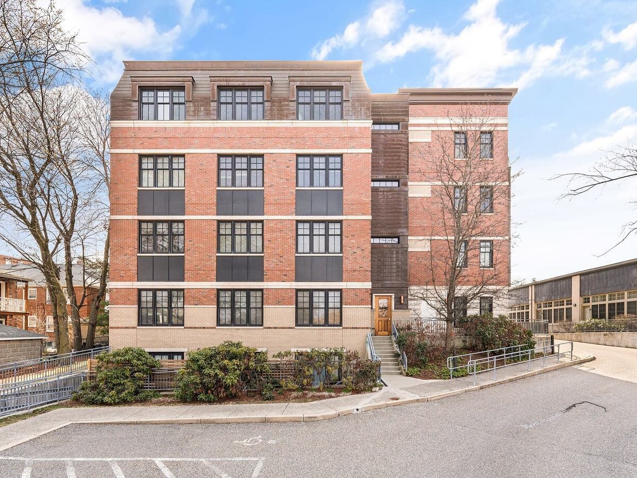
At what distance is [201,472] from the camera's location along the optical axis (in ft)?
26.7

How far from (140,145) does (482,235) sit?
18.1m

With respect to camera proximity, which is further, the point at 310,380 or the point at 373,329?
the point at 373,329

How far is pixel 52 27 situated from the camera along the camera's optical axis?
8.43 meters

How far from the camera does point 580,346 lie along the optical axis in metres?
27.3

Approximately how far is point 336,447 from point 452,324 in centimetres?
1230

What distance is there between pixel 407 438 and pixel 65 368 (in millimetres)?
16063

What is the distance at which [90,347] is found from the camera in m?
23.7

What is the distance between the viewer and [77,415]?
12.9 m

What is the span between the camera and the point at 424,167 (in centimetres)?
2438

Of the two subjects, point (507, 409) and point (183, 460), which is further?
point (507, 409)

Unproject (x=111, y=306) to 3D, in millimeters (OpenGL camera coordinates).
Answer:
(-9405, -3043, -18656)

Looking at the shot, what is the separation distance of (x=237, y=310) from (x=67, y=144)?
1349 centimetres

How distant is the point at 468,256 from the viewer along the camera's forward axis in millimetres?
23586

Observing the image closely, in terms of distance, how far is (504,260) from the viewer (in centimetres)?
2375

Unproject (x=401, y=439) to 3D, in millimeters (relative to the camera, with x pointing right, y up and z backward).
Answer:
(1982, -4790, -9931)

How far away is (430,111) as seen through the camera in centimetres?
2436

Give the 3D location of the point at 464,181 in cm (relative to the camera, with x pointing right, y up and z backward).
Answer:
(710, 282, -2032)

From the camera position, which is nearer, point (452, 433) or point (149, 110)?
point (452, 433)

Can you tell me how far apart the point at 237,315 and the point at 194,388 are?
506 centimetres

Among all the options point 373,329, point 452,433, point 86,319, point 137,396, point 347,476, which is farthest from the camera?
point 86,319

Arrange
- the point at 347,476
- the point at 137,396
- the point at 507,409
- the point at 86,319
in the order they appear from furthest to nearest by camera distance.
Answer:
1. the point at 86,319
2. the point at 137,396
3. the point at 507,409
4. the point at 347,476

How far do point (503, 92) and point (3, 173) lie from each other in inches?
1045
